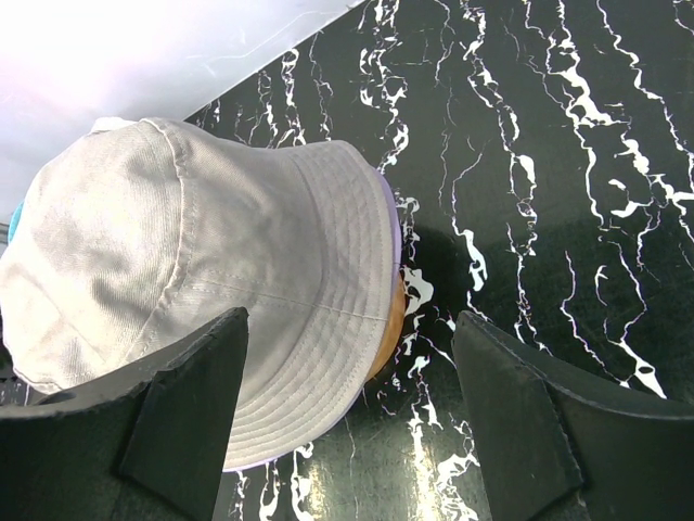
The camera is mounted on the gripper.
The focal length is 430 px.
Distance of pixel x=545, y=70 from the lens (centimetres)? 34.7
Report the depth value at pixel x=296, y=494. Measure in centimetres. 37.0
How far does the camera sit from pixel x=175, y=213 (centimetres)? 19.0
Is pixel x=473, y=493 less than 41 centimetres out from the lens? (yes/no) Yes.
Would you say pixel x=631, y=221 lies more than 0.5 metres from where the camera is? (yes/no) No.
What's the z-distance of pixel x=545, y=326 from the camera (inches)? 11.7
